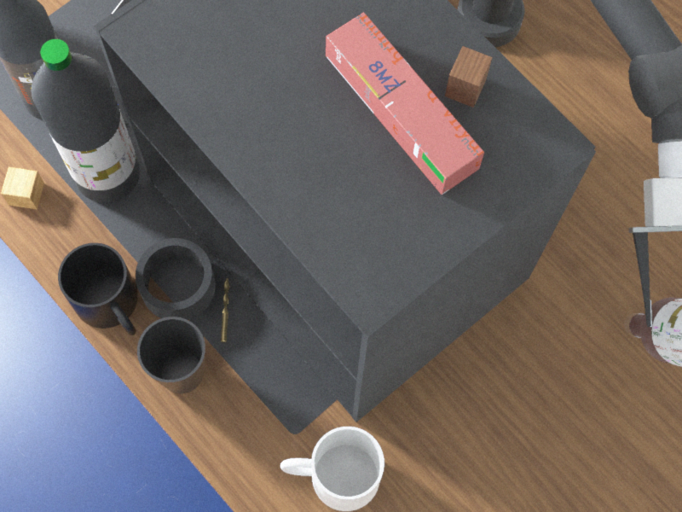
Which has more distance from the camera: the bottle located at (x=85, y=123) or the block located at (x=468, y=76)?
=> The bottle.
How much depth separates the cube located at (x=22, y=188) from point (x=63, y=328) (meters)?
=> 0.93m.
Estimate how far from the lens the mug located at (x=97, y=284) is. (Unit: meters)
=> 1.43m.
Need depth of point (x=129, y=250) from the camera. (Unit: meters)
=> 1.45m.
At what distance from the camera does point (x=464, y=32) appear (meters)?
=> 1.14m.
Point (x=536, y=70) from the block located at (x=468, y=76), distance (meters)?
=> 0.51m.
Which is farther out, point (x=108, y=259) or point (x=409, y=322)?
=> Point (x=108, y=259).
